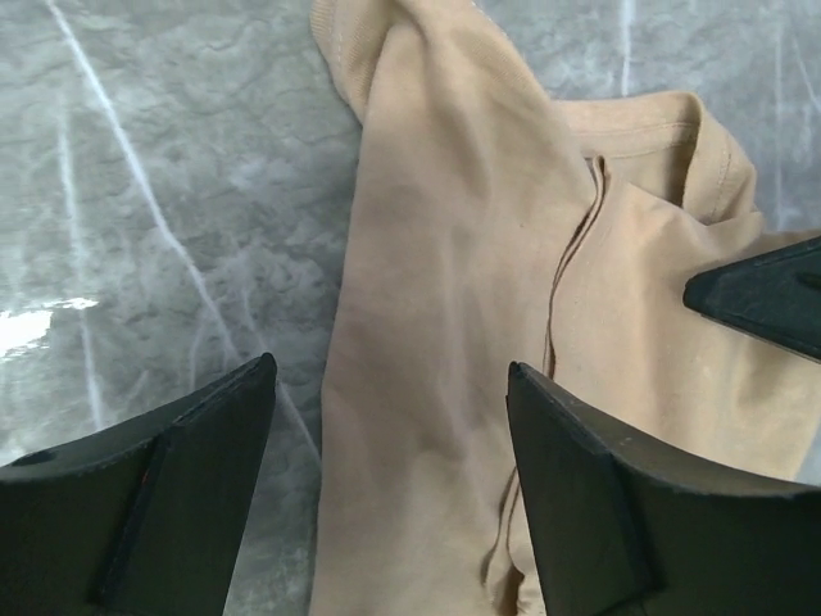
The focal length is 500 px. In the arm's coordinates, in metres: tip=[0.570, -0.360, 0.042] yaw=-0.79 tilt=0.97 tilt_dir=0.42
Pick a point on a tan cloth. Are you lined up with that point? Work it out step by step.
Tan cloth: at (534, 230)
Where the gripper would land if lowered vertically: (371, 366)
Gap right in the image ≈ 0.060 m
Gap up in the image ≈ 0.048 m
Image right, in the arm's axes = (cos(yaw), sin(yaw)) = (cos(-0.79), sin(-0.79)) = (0.704, -0.710)
Image up, in the arm's axes = (-sin(yaw), cos(yaw)) = (0.710, 0.704)
Move = gap right × image right + gap up × image up = 0.060 × (0.704, -0.710) + 0.048 × (0.710, 0.704) = (0.076, -0.009) m
Target = tip + move = (0.570, -0.360) + (0.076, -0.009) = (0.646, -0.369) m
Length of the move = √(0.076² + (-0.009)²) = 0.077 m
Lined up (within 0.02 m)? 0.077 ≥ 0.02, so no
